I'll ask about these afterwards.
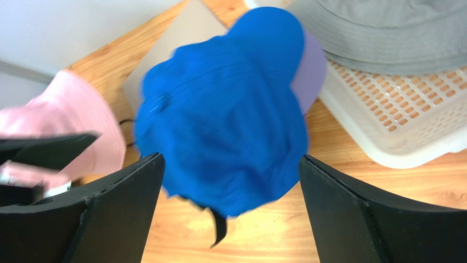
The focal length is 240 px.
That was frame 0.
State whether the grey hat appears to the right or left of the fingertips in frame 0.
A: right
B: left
A
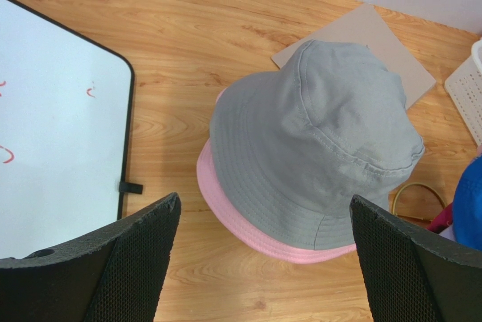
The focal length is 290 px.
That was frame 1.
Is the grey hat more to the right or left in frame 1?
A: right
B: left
A
